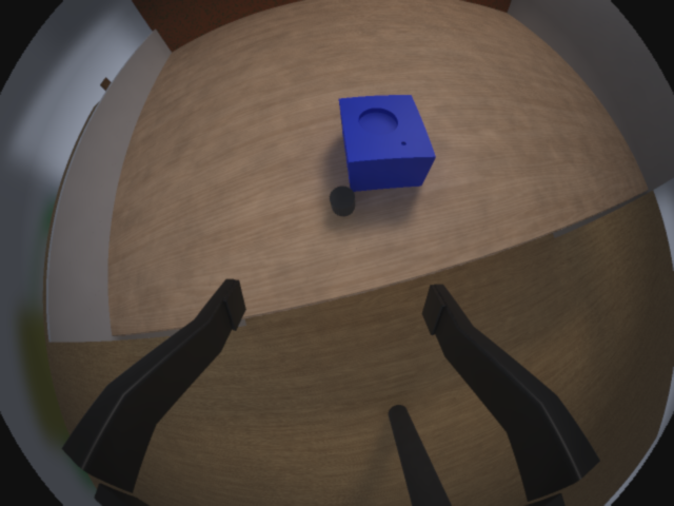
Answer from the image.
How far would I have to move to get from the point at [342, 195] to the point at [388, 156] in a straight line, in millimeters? Approximately 79 mm
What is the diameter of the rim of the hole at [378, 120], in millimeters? Approximately 52 mm
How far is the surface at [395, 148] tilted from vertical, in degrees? Approximately 89°
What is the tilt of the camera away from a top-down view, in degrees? Approximately 13°
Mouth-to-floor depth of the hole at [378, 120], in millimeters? Approximately 9 mm
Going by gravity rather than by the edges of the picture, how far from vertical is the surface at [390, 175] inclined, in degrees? Approximately 0°
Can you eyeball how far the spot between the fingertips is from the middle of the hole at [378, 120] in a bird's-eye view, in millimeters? Approximately 227 mm
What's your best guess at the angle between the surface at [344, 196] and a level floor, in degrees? Approximately 0°
